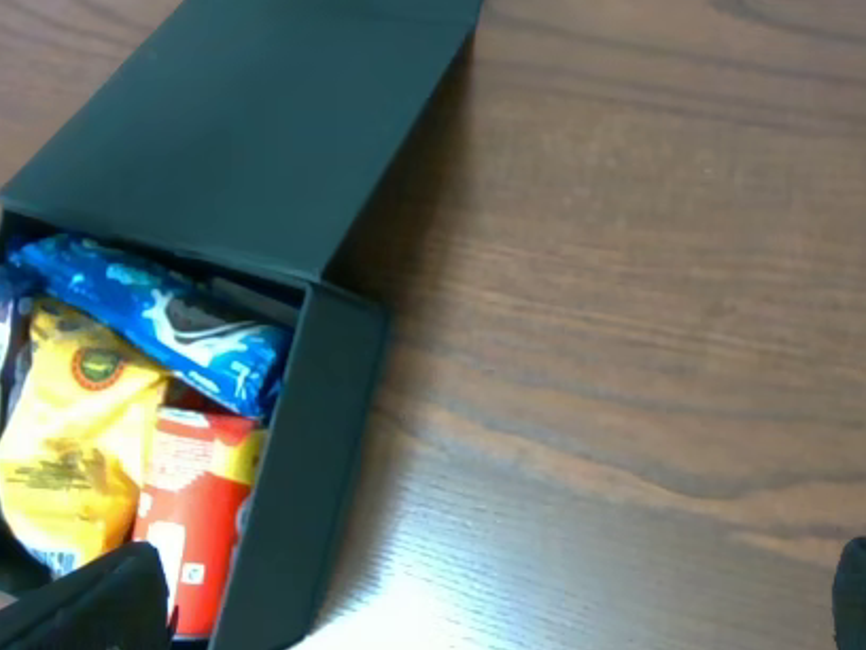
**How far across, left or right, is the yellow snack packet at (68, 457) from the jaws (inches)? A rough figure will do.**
8 inches to the left.

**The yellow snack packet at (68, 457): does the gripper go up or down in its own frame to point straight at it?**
Down.

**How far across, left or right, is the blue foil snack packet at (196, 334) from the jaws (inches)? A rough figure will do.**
5 inches to the left.

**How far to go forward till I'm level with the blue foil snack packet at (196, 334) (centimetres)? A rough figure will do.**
21 centimetres.

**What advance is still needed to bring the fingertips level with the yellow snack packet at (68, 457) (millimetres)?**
209 millimetres.

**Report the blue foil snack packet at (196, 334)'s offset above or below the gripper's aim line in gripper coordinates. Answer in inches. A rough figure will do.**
2 inches down.

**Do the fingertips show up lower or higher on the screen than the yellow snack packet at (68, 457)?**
Lower.

